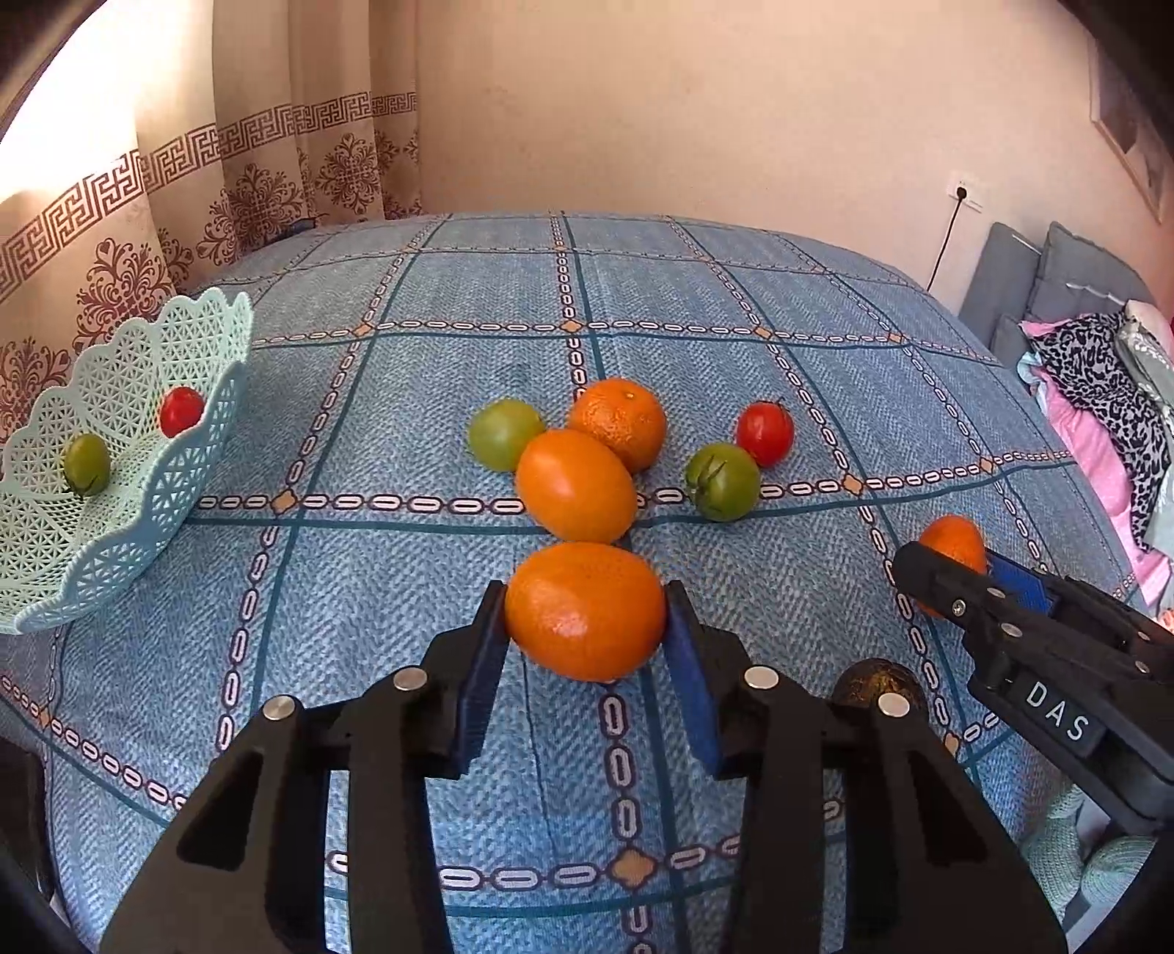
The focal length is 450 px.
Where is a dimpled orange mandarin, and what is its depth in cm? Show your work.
Position in the image: (618, 423)
Opposite edges: (583, 391), (662, 448)
Span in the image = √((662 − 583)² + (448 − 391)²) = 97 px
Actual span ≈ 3.7 cm
Depth = focal length × actual span / span in the image = 450 × 3.7 / 97 = 17.2 cm
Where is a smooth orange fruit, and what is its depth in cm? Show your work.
Position in the image: (575, 485)
Opposite edges: (525, 450), (630, 527)
Span in the image = √((630 − 525)² + (527 − 450)²) = 130 px
Actual span ≈ 4.3 cm
Depth = focal length × actual span / span in the image = 450 × 4.3 / 130 = 14.9 cm
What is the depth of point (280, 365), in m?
0.218
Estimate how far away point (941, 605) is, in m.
0.111
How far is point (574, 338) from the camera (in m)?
0.250
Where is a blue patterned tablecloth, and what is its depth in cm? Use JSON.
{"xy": [412, 395], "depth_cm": 20.5}
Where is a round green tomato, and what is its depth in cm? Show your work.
Position in the image: (505, 432)
Opposite edges: (478, 462), (525, 402)
Span in the image = √((525 − 478)² + (462 − 402)²) = 76 px
Actual span ≈ 2.9 cm
Depth = focal length × actual span / span in the image = 450 × 2.9 / 76 = 17.2 cm
